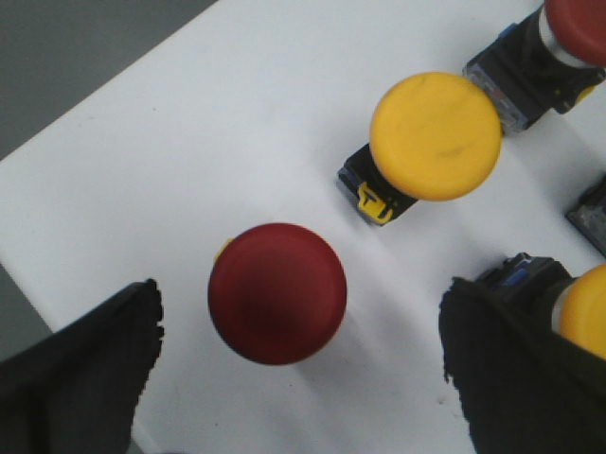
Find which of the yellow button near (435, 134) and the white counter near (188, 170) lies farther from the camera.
The white counter
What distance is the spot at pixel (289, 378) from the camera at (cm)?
Around 19.6 centimeters
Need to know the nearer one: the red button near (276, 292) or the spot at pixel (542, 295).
The red button near (276, 292)
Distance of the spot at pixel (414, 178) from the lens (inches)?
Around 5.2 inches
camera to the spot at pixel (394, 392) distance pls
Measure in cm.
Around 19.7 centimeters
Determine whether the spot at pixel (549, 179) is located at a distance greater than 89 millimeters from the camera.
Yes
